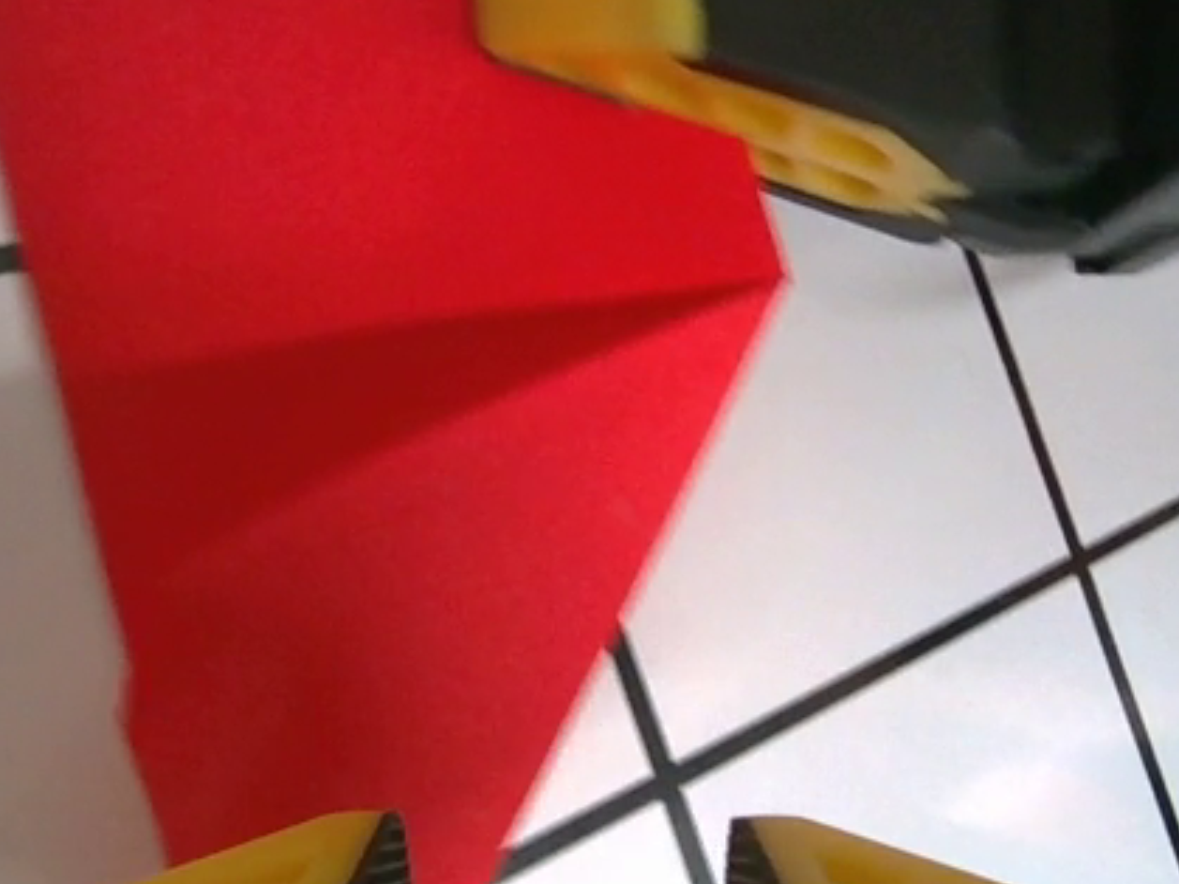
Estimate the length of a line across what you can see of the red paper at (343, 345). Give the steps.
Physical size ≈ 9.6 cm
Edges: (68, 412), (768, 243)
Size in the image = √((768 − 68)² + (412 − 243)²) = 720 px
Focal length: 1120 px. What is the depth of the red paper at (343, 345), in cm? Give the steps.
Depth = focal length × physical size / size in the image = 1120 × 9.6 / 720 = 14.9 cm
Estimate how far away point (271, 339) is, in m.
0.149
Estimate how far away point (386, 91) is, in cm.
15.2
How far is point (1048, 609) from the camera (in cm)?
21.0
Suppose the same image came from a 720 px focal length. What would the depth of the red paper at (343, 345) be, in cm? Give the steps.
Depth = focal length × physical size / size in the image = 720 × 9.6 / 720 = 9.6 cm
